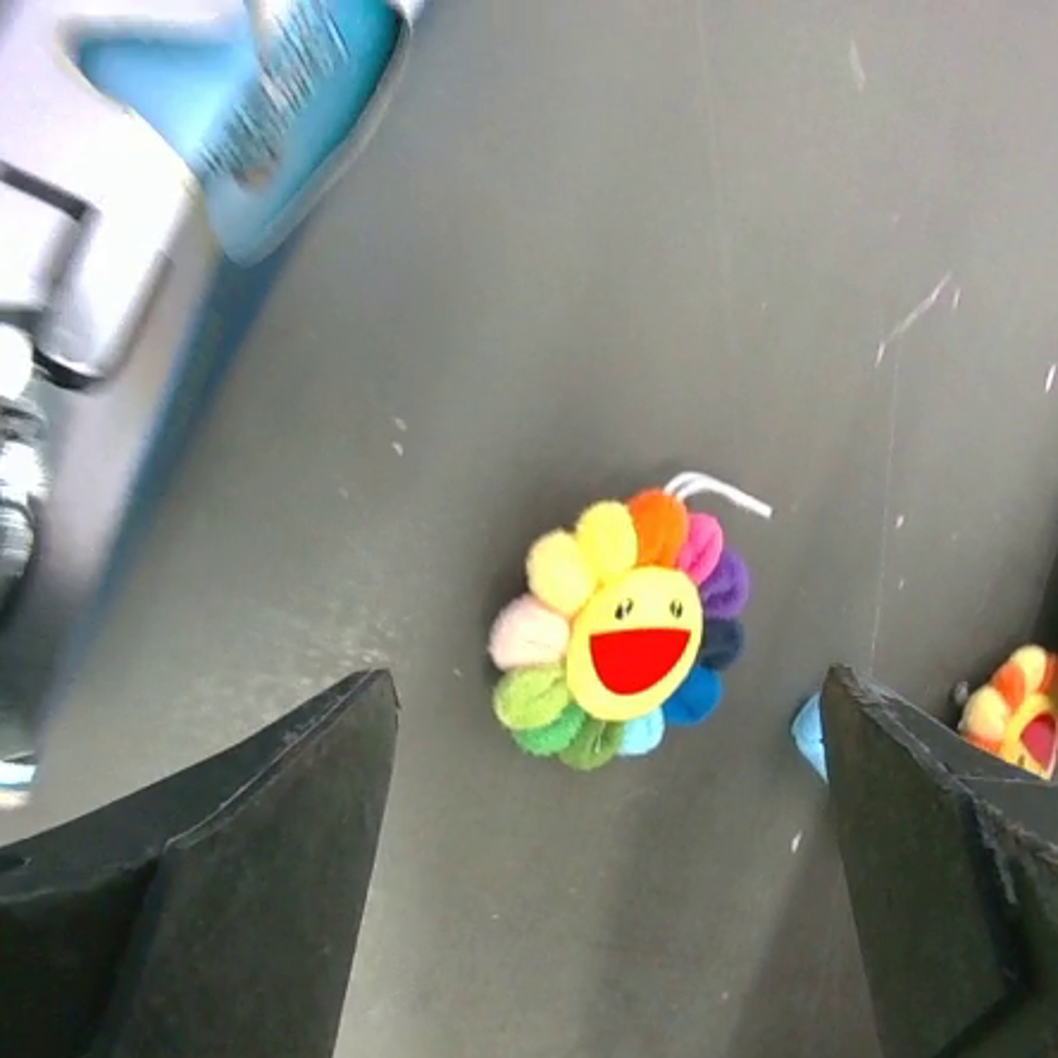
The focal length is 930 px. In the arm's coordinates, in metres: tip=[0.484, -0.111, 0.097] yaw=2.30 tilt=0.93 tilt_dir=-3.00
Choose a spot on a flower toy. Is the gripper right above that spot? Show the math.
Flower toy: pixel (620, 637)
Going straight down, the gripper lands at: (414, 623)
Error right in the image ~ 0.043 m
Error up in the image ~ -0.005 m
Image right, in the arm's axes = (cos(yaw), sin(yaw)) = (cos(2.30), sin(2.30)) = (-0.666, 0.746)
Image up, in the arm's axes = (-sin(yaw), cos(yaw)) = (-0.746, -0.666)
Move = error right * image right + error up * image up = 0.043 * (-0.666, 0.746) + (-0.005) * (-0.746, -0.666) = (-0.025, 0.035) m
Target = tip + move = (0.484, -0.111) + (-0.025, 0.035) = (0.459, -0.076) m
Length of the move = sqrt((-0.025)**2 + 0.035**2) = 0.043 m
Lined up (within 0.02 m)? 0.043 >= 0.02, so no
